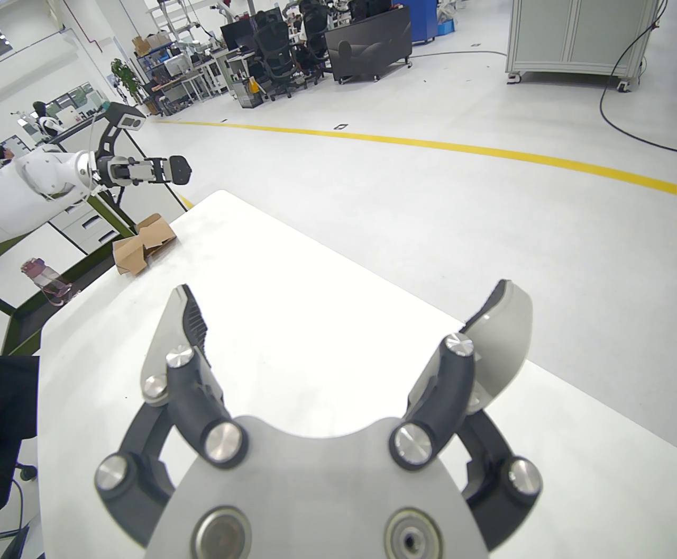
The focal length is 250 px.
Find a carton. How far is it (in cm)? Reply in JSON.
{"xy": [130, 253], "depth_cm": 56.8}
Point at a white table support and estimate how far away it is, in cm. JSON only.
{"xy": [316, 346], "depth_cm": 34.4}
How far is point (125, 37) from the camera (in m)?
3.320
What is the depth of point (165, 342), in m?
0.087
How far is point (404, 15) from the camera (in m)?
2.290
